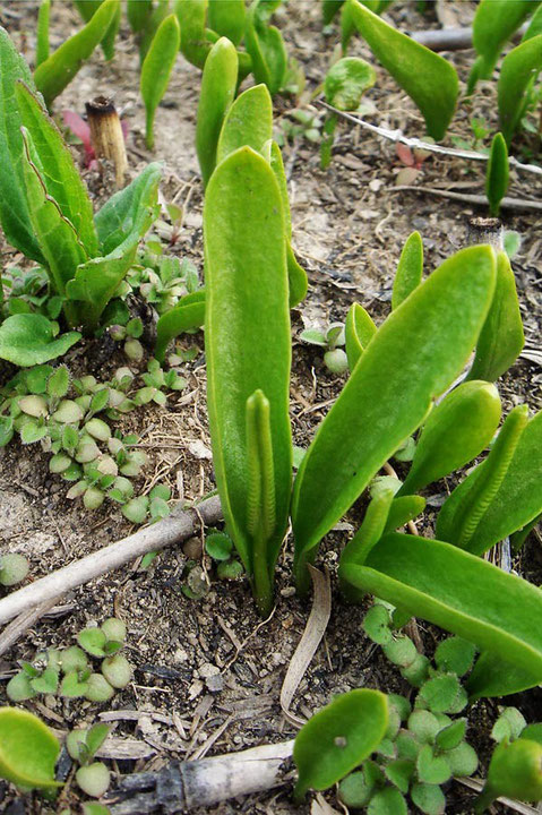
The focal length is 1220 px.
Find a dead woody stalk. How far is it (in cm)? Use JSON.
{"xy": [108, 135], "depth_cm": 29.8}
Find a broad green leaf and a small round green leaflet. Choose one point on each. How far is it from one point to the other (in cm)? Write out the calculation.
Broad green leaf: pixel (248, 334), depth ~ 20.6 cm
Small round green leaflet: pixel (338, 739), depth ~ 19.2 cm
Difference in the image plane ~ 6.6 cm
Depth difference = 20.6 - 19.2 = 1.4 cm
Distance = sqrt(difference in the image plane**2 + depth difference**2) = sqrt(6.6**2 + 1.4**2) = 6.7 cm
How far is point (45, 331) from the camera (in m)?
0.246
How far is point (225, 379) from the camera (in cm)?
20.7
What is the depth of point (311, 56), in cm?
35.9
